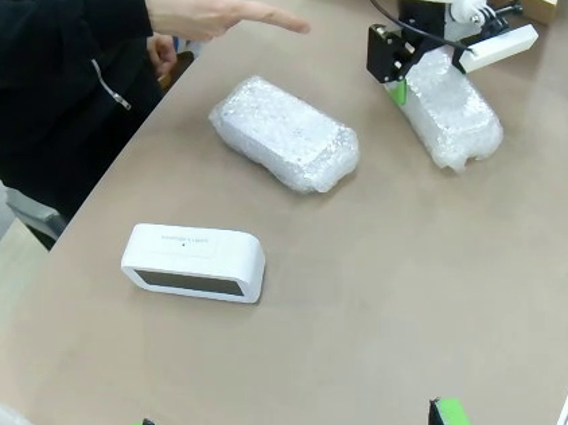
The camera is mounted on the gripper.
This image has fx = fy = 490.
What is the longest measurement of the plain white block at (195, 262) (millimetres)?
About 139 mm.
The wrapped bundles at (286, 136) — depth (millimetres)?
It's 506 mm away.
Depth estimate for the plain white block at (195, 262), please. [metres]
Estimated at 0.449 m.
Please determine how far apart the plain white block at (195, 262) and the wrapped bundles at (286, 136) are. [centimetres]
Looks like 17.3 cm.
